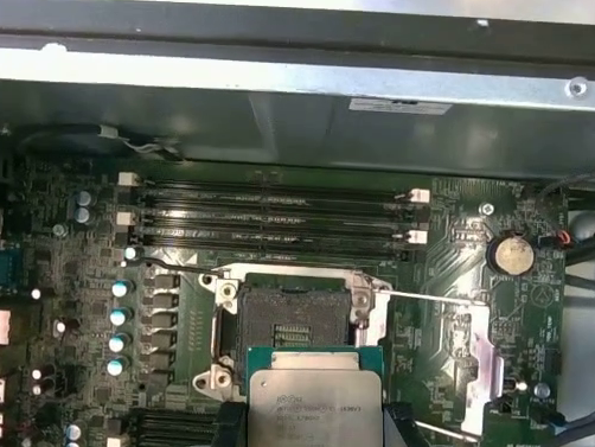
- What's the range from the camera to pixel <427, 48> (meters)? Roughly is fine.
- About 0.10 m from the camera.
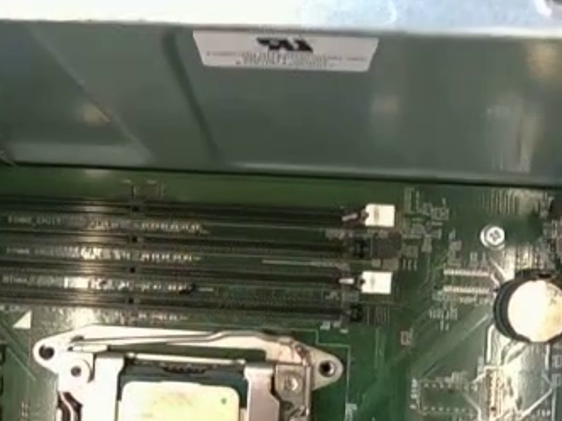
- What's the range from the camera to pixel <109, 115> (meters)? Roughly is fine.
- About 0.17 m from the camera.
